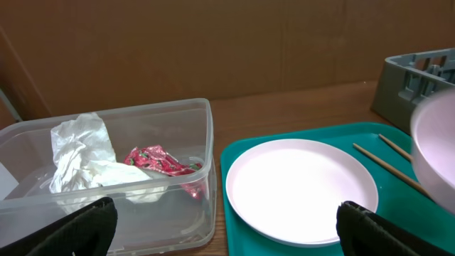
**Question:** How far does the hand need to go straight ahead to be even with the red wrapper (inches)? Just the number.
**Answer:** 8.9

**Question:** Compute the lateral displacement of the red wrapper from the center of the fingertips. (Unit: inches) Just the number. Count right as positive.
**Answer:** -4.6

